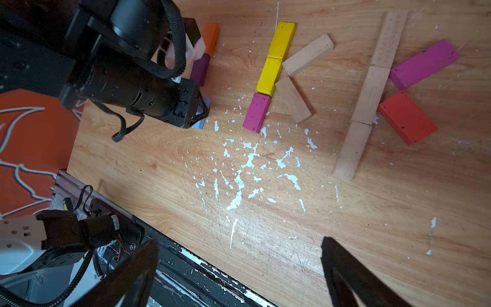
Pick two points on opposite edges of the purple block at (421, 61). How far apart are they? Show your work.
True size ~ 2.9 cm
Opposite edges: (417, 54), (429, 75)
Size in the image = sqrt((429 - 417)**2 + (75 - 54)**2) = 24 px
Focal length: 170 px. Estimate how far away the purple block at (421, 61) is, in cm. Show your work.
Distance = focal length * true size / size in the image = 170 * 2.9 / 24 = 20.5 cm
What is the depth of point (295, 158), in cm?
27.7
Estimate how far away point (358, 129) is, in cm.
23.6
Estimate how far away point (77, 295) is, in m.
0.436
